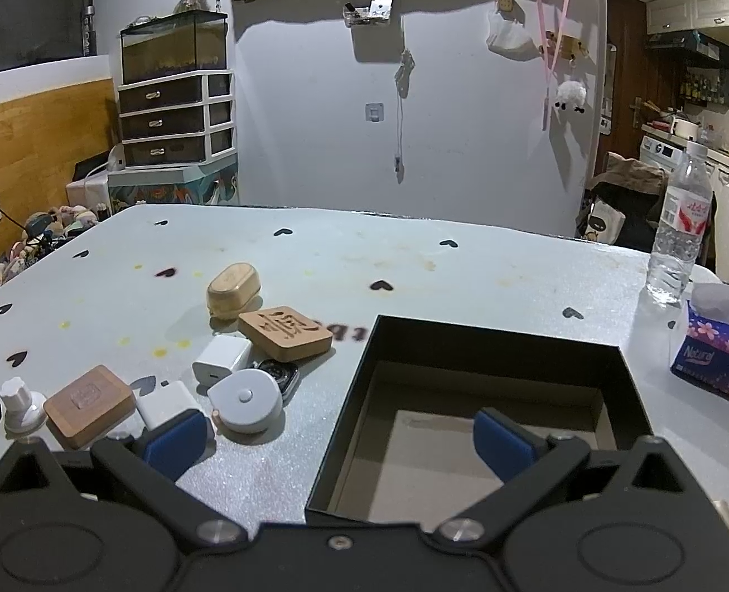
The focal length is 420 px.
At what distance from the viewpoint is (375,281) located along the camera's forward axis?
1.639 ft

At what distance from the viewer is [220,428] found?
0.292 metres

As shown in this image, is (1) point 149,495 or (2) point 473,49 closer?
(1) point 149,495

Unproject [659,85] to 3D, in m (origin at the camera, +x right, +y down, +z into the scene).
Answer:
(2.332, -1.666, 2.323)

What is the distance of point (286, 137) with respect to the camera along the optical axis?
1244 mm

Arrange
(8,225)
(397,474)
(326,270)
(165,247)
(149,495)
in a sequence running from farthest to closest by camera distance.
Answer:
(8,225), (165,247), (326,270), (397,474), (149,495)

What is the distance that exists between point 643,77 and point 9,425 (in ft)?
12.240

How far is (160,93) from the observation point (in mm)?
1015

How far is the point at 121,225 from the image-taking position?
68.7 centimetres

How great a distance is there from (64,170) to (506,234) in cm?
138.6

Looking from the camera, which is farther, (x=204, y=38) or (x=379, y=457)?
(x=204, y=38)

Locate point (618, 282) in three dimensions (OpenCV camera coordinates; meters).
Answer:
(0.363, -0.021, 0.513)

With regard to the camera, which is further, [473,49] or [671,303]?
[473,49]

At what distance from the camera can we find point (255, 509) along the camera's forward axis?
23.3 cm

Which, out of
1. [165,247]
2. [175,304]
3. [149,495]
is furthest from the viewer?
[165,247]

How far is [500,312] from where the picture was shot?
44.6cm

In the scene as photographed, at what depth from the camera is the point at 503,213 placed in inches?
47.42

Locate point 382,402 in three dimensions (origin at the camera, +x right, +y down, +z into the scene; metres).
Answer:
(0.014, 0.084, 0.321)

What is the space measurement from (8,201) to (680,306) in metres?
1.629

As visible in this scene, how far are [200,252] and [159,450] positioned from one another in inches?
20.71

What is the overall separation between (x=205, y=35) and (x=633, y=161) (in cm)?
128.6

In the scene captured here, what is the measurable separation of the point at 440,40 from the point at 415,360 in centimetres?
104.3

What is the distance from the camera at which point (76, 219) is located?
3.380 ft
